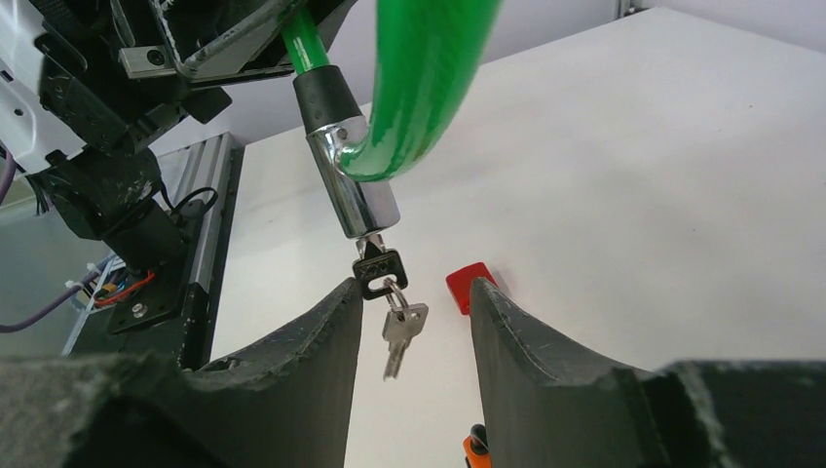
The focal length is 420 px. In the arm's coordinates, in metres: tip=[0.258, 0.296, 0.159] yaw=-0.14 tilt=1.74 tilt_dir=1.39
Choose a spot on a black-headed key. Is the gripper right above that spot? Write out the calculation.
Black-headed key: pixel (380, 269)
Spot straight below the gripper: (414, 285)
Gap right in the picture ≈ -0.010 m
Gap up in the picture ≈ 0.003 m
Picture right, in the arm's axes = (cos(yaw), sin(yaw)) = (cos(-0.14), sin(-0.14)) = (0.990, -0.140)
Picture up, in the arm's axes = (-sin(yaw), cos(yaw)) = (0.140, 0.990)
Move = gap right · picture right + gap up · picture up = -0.010 · (0.990, -0.140) + 0.003 · (0.140, 0.990) = (-0.009, 0.004) m
Target = tip + move = (0.258, 0.296) + (-0.009, 0.004) = (0.249, 0.300) m
Length of the move = √((-0.009)² + 0.004²) = 0.010 m
Lined up (within 0.02 m)? 0.010 < 0.02, so yes
